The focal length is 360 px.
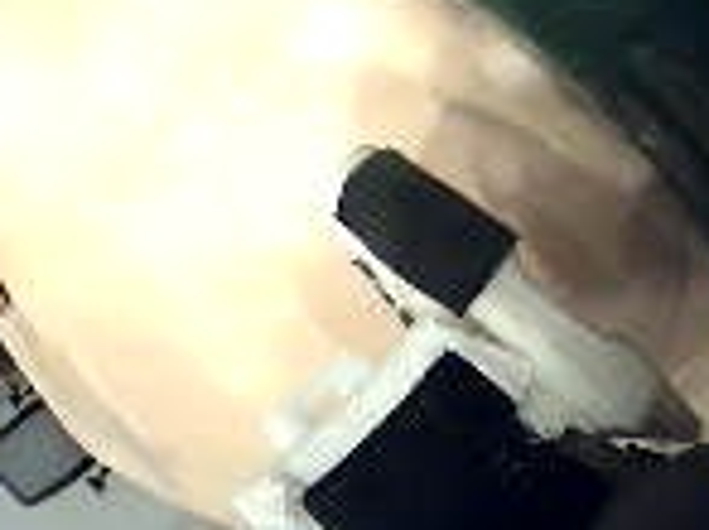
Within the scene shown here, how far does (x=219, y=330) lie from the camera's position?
0.565 ft

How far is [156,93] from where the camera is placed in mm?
108

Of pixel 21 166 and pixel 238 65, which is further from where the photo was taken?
pixel 21 166

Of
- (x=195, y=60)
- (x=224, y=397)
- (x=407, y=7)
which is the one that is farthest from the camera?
(x=224, y=397)

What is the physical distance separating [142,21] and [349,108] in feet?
0.268

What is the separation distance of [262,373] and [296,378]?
2.0cm

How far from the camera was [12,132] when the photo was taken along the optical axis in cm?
15.2

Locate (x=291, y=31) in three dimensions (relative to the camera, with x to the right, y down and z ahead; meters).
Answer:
(-0.014, -0.063, 0.085)

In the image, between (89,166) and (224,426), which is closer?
(89,166)

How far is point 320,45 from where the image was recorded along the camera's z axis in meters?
0.086

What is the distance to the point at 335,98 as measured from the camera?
9.4 cm

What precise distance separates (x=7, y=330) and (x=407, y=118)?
66.9cm

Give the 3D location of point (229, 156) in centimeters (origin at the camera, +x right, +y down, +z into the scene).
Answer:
(-4.1, -3.6, 11.5)

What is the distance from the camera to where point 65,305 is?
9.75 inches

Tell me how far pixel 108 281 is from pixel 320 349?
139 millimetres

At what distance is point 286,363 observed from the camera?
0.551 feet

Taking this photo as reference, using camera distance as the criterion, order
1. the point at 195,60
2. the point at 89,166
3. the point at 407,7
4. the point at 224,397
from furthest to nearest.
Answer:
the point at 224,397, the point at 89,166, the point at 195,60, the point at 407,7

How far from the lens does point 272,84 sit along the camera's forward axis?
96 millimetres

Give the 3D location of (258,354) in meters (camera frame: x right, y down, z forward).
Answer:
(-0.043, 0.043, 0.171)

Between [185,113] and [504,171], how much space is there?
102 mm

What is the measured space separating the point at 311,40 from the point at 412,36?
0.027 meters

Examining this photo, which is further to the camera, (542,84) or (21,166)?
(21,166)

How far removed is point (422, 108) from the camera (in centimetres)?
9.0
